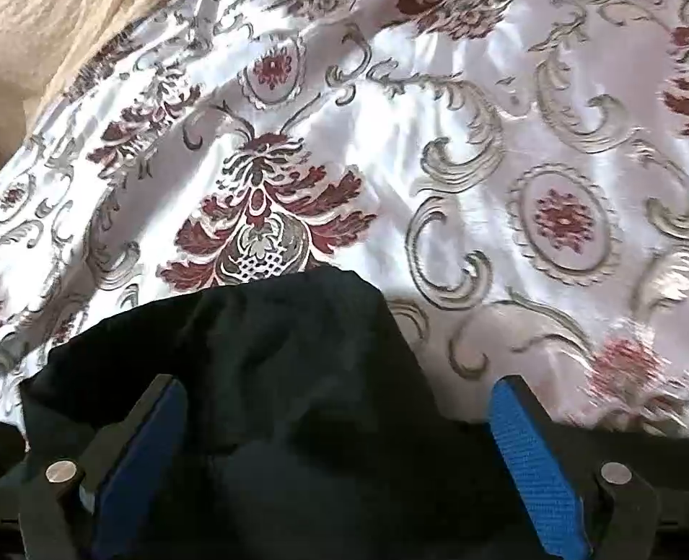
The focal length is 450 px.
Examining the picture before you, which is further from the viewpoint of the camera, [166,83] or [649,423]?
[166,83]

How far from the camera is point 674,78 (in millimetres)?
238

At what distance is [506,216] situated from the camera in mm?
241

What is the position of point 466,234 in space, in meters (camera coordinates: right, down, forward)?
(0.069, -0.025, 0.245)

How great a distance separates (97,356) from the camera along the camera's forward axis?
0.199m

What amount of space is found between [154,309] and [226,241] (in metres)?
0.099

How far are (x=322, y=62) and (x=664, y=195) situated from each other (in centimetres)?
30.1

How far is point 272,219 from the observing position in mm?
302

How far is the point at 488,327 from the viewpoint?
0.702 feet

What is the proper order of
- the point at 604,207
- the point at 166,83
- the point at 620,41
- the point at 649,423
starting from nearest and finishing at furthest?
1. the point at 649,423
2. the point at 604,207
3. the point at 620,41
4. the point at 166,83

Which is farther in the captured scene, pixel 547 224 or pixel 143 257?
pixel 143 257

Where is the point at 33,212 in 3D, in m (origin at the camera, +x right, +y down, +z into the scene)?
(-0.349, -0.073, 0.409)

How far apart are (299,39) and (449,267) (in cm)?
26.6

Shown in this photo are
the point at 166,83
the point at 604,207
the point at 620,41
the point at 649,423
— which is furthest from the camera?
the point at 166,83

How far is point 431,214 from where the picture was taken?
0.853 feet

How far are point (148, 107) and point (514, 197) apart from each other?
39.5cm

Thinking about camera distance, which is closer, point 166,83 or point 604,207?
point 604,207

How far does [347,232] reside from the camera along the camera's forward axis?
27.7 cm

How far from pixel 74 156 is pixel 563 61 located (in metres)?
0.509

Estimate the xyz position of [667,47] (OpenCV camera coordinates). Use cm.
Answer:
(26.1, -18.2, 25.0)

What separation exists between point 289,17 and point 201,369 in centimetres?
43.2

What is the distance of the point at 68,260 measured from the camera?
321 millimetres

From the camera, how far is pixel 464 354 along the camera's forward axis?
8.33 inches
